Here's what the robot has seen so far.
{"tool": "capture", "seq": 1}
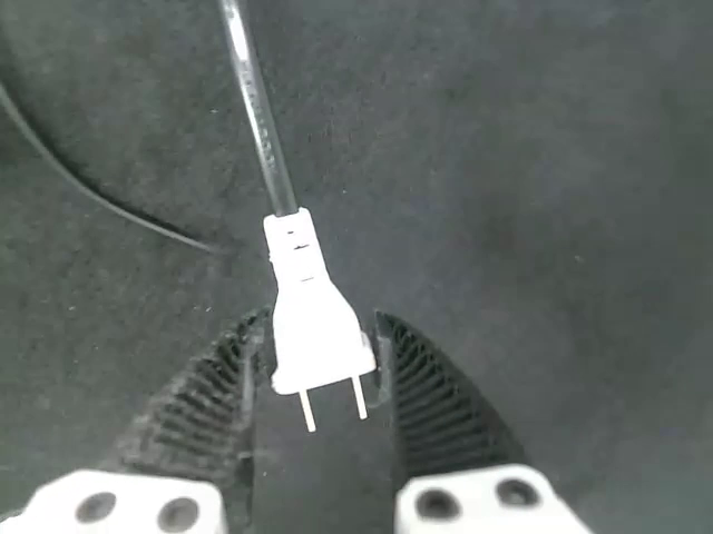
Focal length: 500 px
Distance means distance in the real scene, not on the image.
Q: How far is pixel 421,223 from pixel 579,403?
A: 0.134 m.
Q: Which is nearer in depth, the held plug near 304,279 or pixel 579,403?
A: The held plug near 304,279.
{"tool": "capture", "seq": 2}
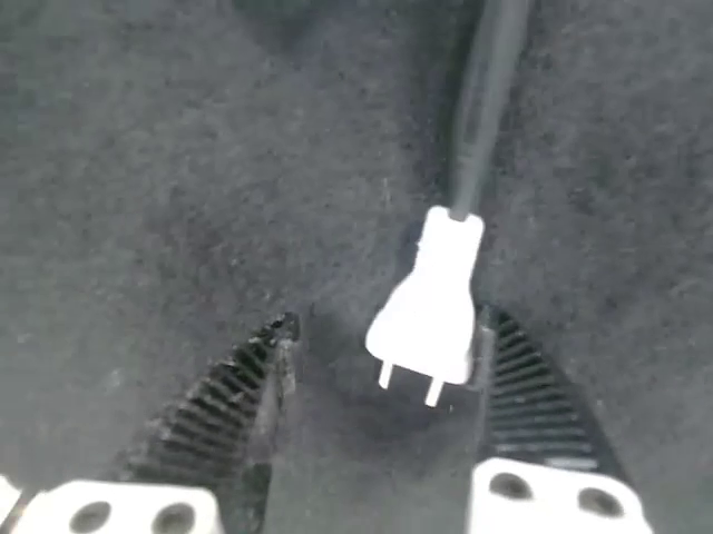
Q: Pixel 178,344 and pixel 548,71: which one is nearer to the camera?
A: Pixel 548,71.
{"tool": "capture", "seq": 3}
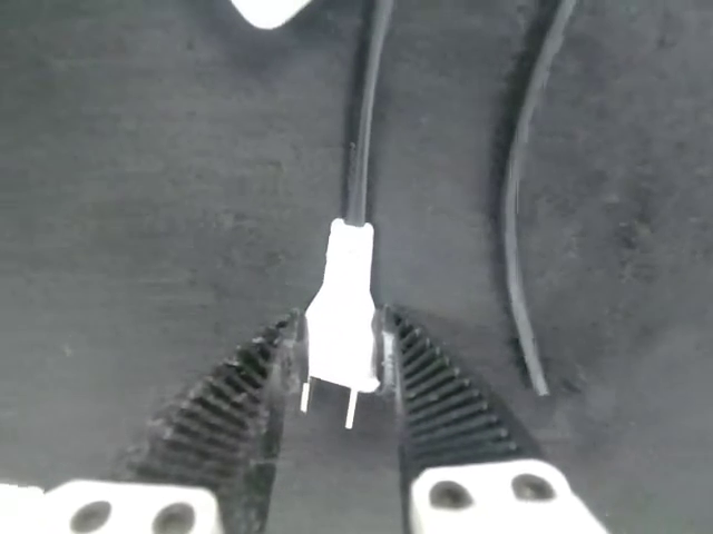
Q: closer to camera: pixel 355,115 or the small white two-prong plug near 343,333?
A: Pixel 355,115.
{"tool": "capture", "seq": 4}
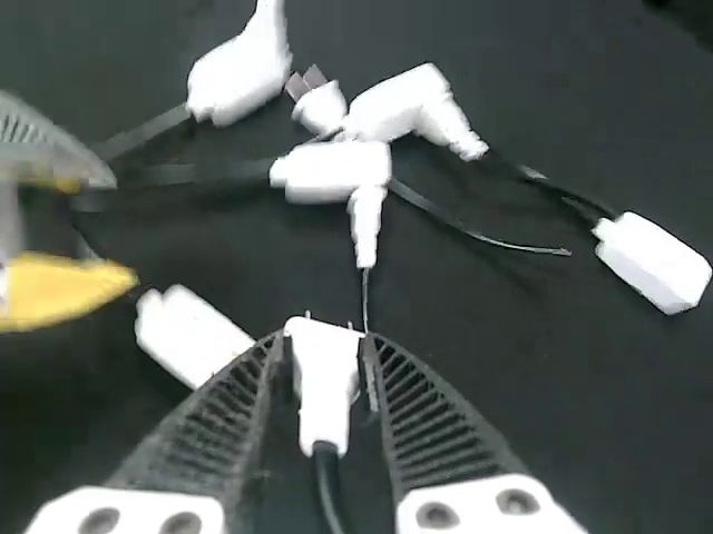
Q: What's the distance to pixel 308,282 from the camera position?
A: 0.257 m.
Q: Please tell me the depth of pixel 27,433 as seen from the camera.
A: 0.215 m.
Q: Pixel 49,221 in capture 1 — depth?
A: 0.208 m.
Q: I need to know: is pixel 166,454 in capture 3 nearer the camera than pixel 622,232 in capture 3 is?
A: Yes.
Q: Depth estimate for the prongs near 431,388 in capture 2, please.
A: 0.133 m.
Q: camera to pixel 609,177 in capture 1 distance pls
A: 0.226 m.
